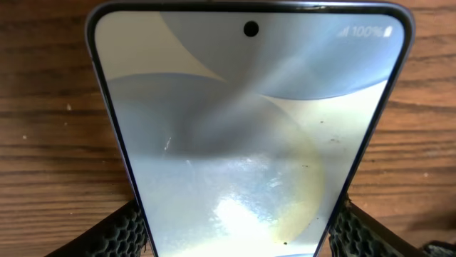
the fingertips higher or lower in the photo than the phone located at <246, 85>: Lower.
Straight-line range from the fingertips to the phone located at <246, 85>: 0.055 metres.
